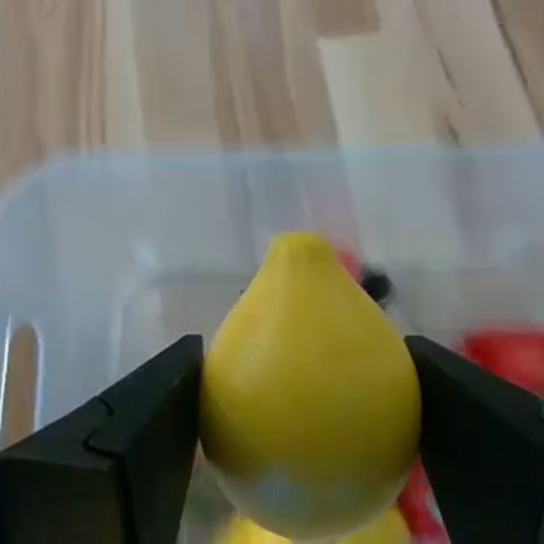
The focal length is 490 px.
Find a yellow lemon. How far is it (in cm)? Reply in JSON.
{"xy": [309, 377], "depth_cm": 8.0}
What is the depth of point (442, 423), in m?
0.086
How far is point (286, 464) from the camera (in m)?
0.079
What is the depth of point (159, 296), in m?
0.196
